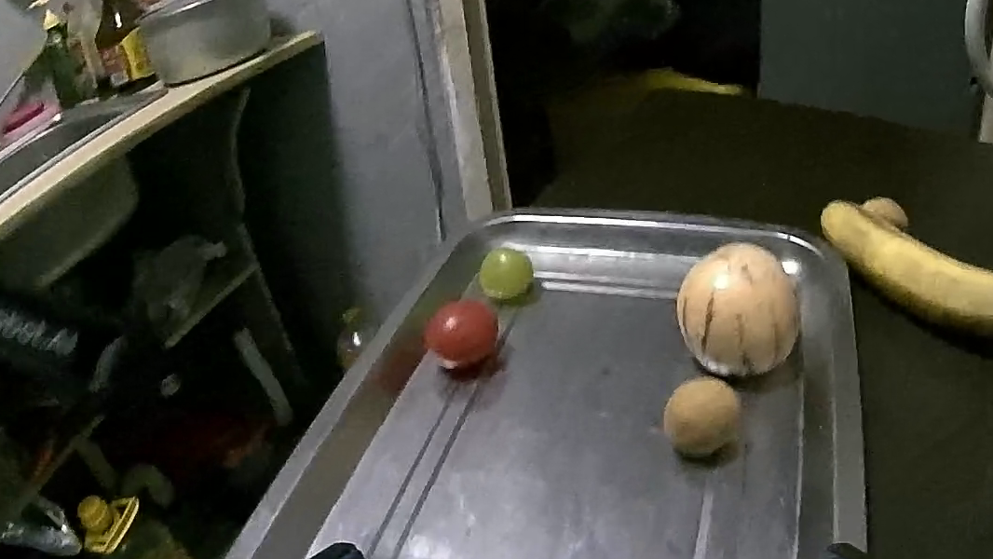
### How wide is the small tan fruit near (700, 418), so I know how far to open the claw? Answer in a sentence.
To fit around the small tan fruit near (700, 418), the fingers should spread 0.027 m.

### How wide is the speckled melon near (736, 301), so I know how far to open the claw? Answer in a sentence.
To fit around the speckled melon near (736, 301), the fingers should spread 0.049 m.

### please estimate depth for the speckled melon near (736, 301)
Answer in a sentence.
The depth of the speckled melon near (736, 301) is 0.265 m.

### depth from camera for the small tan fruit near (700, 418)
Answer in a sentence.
The distance from the camera to the small tan fruit near (700, 418) comes out to 0.246 m.

